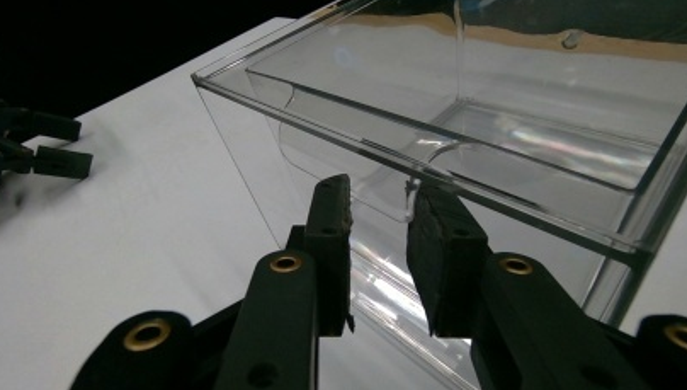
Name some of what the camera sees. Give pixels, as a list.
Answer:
- clear box (466,118)

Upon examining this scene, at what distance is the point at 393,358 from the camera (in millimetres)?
163

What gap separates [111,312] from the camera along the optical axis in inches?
8.59

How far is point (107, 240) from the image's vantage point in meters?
0.27

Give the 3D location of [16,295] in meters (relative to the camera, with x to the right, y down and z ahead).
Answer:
(-0.217, 0.067, 0.248)

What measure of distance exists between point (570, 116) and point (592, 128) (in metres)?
0.02

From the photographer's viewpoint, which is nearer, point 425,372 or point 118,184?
point 425,372

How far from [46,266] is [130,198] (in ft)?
0.23

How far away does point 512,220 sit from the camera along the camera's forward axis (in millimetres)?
68

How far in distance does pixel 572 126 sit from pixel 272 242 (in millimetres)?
217

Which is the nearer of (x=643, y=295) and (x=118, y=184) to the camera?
(x=643, y=295)

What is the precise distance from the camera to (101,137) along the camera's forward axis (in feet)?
1.33

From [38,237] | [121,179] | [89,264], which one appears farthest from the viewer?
[121,179]

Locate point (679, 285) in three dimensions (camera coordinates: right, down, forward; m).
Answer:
(0.147, 0.039, 0.158)

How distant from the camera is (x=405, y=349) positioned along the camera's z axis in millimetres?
165

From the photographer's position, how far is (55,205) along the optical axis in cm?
31.9

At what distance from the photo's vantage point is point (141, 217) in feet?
0.92

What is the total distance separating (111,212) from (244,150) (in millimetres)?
197
